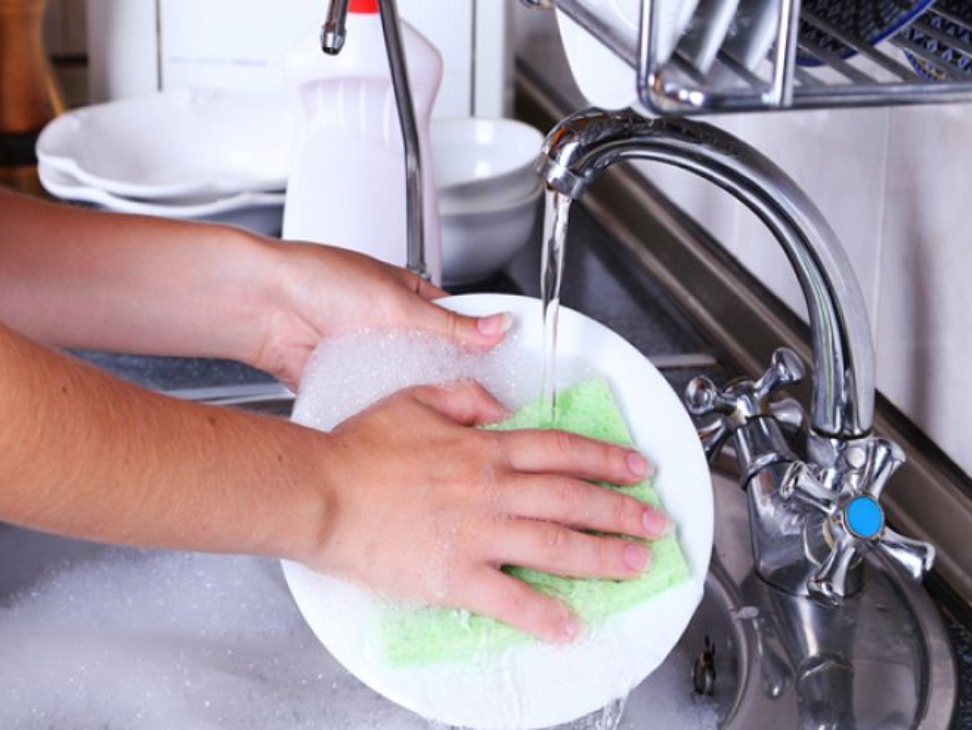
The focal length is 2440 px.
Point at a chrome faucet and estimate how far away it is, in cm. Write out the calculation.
Pixel: (746, 413)
Opposite edges: (662, 120), (857, 590)
Apparent size = √((857 - 662)² + (590 - 120)²) = 509 px
True size ≈ 26.5 cm
Distance from the camera = focal length · true size / apparent size = 2440 · 26.5 / 509 = 127.0 cm
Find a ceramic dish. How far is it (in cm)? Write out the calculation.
Pixel: (541, 664)
Opposite edges: (440, 720), (665, 380)
Apparent size = √((665 - 440)² + (720 - 380)²) = 408 px
True size ≈ 20.7 cm
Distance from the camera = focal length · true size / apparent size = 2440 · 20.7 / 408 = 123.8 cm
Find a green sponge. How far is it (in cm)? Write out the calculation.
Pixel: (579, 594)
Opposite edges: (426, 662), (632, 444)
Apparent size = √((632 - 426)² + (662 - 444)²) = 300 px
True size ≈ 15.4 cm
Distance from the camera = focal length · true size / apparent size = 2440 · 15.4 / 300 = 125.3 cm
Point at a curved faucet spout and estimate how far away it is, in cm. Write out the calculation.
Pixel: (780, 217)
Opposite edges: (585, 111), (872, 359)
Apparent size = √((872 - 585)² + (359 - 111)²) = 379 px
True size ≈ 19.2 cm
Distance from the camera = focal length · true size / apparent size = 2440 · 19.2 / 379 = 123.6 cm
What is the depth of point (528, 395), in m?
1.345
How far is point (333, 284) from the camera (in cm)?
138.9
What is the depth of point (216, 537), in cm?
115.3
